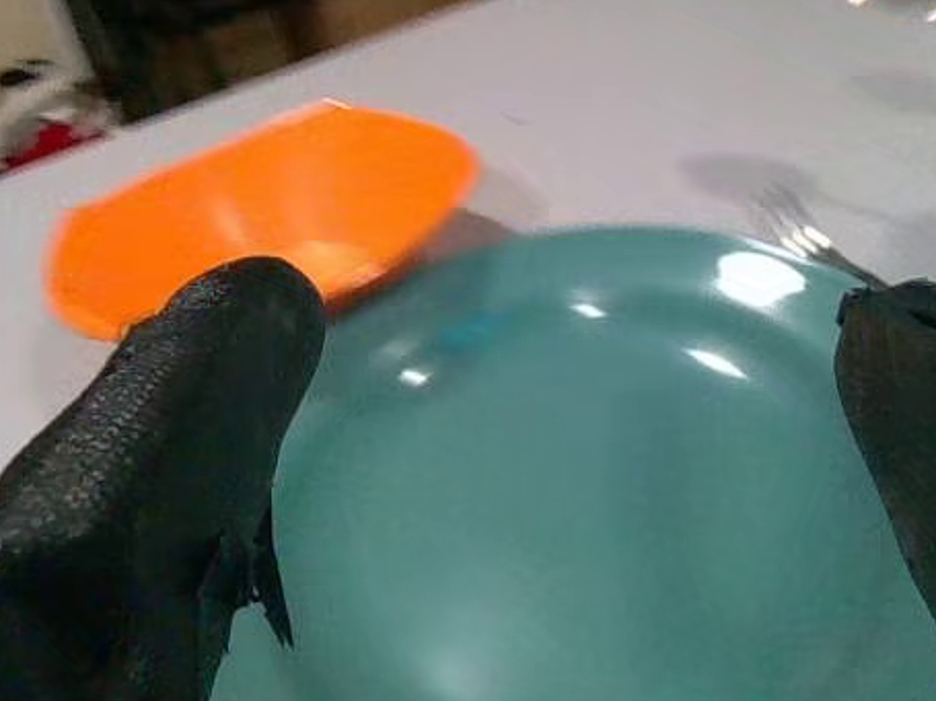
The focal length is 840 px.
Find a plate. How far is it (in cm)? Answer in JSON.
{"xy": [305, 183], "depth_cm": 41.7}
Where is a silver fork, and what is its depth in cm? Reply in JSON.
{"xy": [780, 210], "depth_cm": 36.8}
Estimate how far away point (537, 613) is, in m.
0.219
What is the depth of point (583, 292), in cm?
30.6
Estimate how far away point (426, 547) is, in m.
0.242
